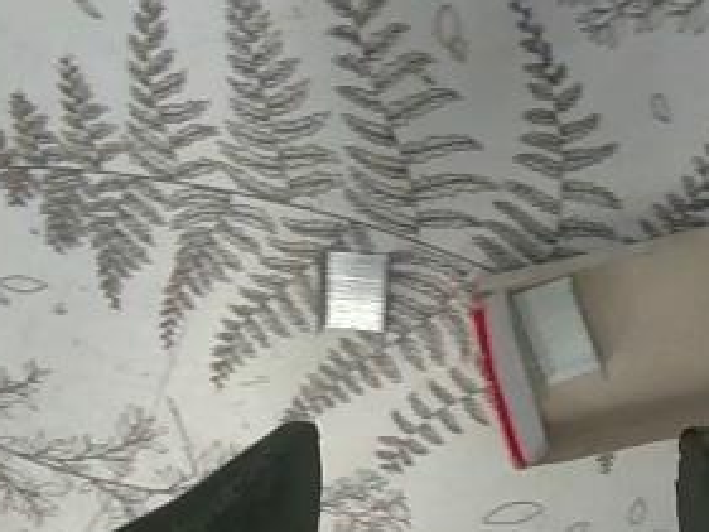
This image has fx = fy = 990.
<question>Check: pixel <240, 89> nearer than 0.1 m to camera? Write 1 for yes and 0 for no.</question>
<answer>0</answer>
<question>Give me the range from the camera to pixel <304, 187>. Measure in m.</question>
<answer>0.190</answer>
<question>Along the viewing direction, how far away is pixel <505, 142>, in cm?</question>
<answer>18.0</answer>
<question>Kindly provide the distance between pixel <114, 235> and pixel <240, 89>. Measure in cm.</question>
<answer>3.9</answer>
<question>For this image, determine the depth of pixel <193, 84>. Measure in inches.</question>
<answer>7.4</answer>
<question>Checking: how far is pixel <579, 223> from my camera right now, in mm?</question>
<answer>182</answer>
